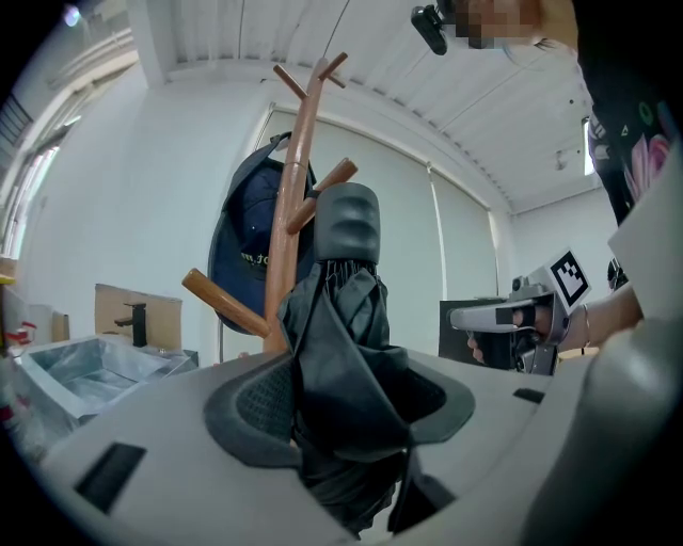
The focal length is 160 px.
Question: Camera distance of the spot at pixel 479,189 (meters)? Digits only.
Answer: 2.09

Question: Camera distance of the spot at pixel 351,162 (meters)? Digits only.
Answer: 0.13

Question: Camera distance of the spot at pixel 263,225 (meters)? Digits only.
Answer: 0.20

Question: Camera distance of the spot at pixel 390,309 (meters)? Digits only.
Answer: 1.21

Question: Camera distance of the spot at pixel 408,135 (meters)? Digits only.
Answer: 1.43

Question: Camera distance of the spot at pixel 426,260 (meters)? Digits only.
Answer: 1.43

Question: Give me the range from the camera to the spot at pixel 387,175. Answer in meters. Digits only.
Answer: 1.41

